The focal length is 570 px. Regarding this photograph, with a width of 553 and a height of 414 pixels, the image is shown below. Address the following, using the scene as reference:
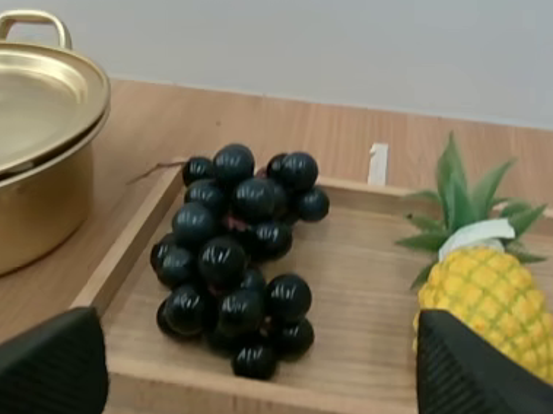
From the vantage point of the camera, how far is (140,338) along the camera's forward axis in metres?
0.271

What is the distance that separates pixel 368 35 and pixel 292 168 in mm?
201

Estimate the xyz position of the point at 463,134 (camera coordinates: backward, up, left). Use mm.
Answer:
(-447, 59, -152)

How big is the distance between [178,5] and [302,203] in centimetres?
24.8

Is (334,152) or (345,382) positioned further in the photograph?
(334,152)

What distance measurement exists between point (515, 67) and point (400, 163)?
0.131m

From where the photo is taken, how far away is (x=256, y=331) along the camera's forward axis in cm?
24.8

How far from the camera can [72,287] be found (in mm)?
310

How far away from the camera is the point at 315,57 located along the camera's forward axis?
467 mm

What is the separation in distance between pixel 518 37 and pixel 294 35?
179 mm

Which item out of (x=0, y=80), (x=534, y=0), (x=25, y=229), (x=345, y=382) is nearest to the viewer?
(x=345, y=382)

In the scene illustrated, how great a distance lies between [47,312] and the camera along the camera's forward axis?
296 millimetres

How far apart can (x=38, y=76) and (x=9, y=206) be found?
0.104 meters

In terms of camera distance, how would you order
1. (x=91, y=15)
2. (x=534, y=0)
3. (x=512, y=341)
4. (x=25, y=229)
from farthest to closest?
(x=91, y=15)
(x=534, y=0)
(x=25, y=229)
(x=512, y=341)

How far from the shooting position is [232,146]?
290mm

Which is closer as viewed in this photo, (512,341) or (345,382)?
(512,341)

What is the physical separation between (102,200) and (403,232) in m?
0.191

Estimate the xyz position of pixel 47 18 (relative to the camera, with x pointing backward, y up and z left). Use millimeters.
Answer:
(-381, 126, 151)

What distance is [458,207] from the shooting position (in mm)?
270

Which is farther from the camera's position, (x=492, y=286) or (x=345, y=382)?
(x=345, y=382)

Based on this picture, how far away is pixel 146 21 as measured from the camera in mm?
480

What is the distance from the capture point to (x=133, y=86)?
0.502 meters

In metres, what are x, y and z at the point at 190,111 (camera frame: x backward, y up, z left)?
(-0.470, 0.079, 0.070)
